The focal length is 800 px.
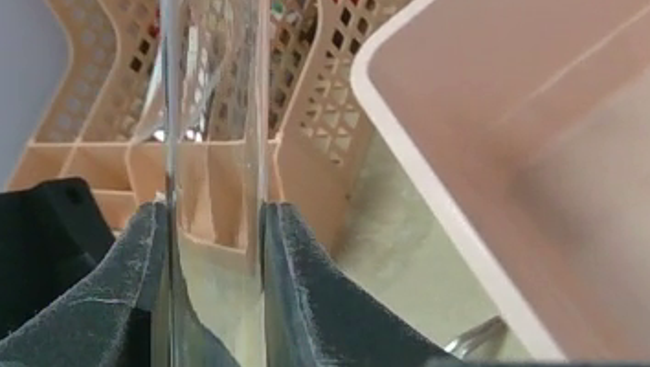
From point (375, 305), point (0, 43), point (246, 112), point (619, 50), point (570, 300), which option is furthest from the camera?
point (0, 43)

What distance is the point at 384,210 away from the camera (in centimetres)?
57.8

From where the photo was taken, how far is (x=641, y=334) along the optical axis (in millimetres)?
439

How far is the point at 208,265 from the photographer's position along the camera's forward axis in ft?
0.49

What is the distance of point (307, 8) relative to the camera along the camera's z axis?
681 millimetres

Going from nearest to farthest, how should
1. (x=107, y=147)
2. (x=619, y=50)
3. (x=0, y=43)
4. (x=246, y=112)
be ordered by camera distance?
(x=246, y=112)
(x=619, y=50)
(x=107, y=147)
(x=0, y=43)

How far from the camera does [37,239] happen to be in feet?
0.88

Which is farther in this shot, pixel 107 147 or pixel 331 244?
pixel 107 147

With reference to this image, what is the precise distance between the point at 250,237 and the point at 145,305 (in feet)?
0.18

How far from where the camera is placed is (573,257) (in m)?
0.48

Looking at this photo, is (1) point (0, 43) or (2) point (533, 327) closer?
(2) point (533, 327)

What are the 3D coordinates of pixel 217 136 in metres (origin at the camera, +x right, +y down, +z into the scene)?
(-0.020, -0.008, 0.143)

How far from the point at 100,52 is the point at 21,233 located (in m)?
0.57

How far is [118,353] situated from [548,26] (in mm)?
436

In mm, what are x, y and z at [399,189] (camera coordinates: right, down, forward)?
(50, 4, 580)

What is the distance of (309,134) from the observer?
22.27 inches

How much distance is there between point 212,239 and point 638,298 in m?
0.36

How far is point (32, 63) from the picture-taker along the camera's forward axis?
79.0cm

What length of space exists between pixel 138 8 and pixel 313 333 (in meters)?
0.73

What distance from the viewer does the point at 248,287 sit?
15.0 cm

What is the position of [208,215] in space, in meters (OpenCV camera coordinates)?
(-0.022, 0.006, 0.146)

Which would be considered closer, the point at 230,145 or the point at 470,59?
the point at 230,145

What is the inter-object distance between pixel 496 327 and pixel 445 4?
19.0 centimetres
